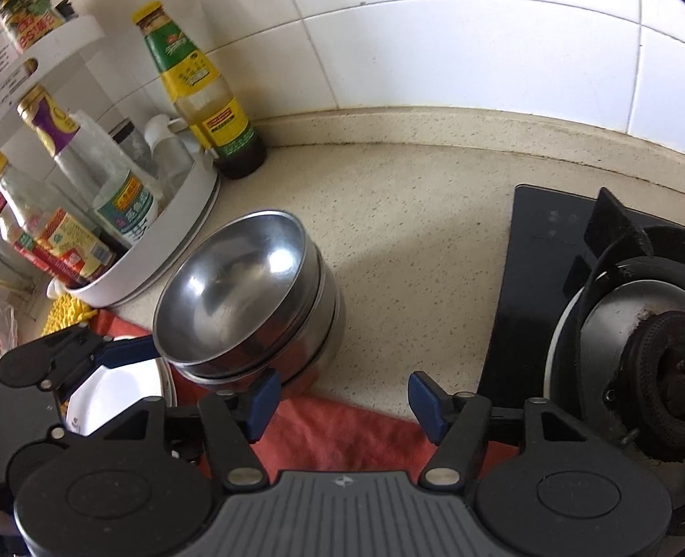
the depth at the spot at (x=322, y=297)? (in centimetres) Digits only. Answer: 17.7
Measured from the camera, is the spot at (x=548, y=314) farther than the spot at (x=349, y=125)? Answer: no
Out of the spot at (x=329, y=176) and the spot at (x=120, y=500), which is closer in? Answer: spot at (x=120, y=500)
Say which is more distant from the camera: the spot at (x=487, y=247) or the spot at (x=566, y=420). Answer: spot at (x=487, y=247)
